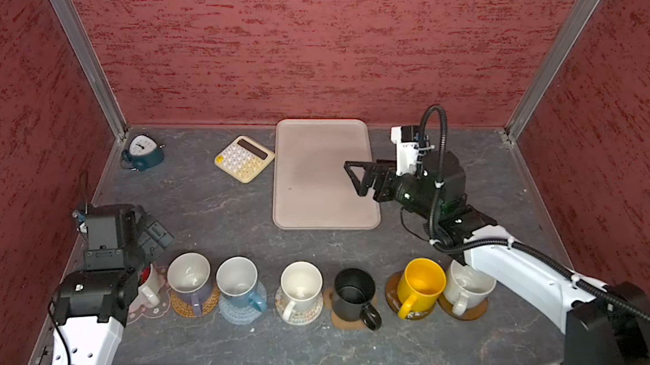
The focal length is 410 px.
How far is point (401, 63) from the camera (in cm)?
108.5
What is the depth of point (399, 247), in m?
0.991
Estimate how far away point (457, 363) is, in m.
0.825
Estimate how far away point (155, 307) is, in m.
0.886
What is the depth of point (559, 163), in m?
1.070
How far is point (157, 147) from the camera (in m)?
1.134
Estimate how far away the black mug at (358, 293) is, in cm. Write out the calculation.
Edges: (358, 268), (358, 318)
Actual size ≈ 10.6 cm
Size in pixels = 318 - 268 = 50 px
Distance = focal length * actual size / size in pixels = 410 * 10.6 / 50 = 86.9 cm
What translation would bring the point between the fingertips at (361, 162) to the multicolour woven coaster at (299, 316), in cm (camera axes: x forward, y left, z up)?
3.5, 12.6, -32.8
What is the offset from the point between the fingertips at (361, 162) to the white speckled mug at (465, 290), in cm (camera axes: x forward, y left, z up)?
-2.6, -20.1, -25.3
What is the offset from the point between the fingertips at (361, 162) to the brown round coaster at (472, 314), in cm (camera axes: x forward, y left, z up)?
2.9, -23.7, -32.2
